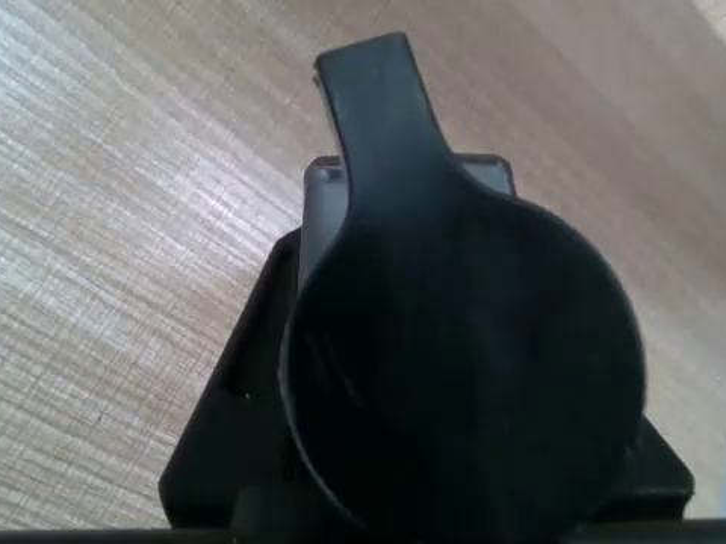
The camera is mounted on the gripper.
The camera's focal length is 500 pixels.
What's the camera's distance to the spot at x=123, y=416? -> 17.2 centimetres
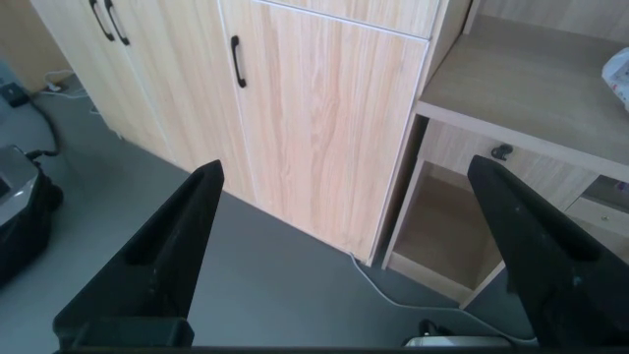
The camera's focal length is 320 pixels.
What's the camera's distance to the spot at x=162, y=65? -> 86.0 centimetres
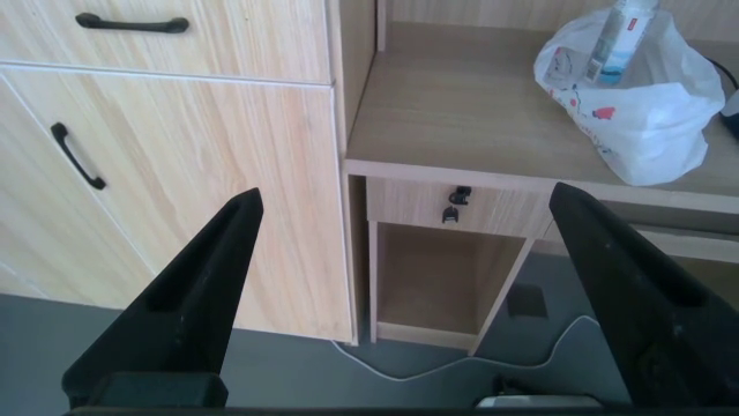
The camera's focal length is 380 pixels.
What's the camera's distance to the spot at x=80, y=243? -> 75.4 centimetres
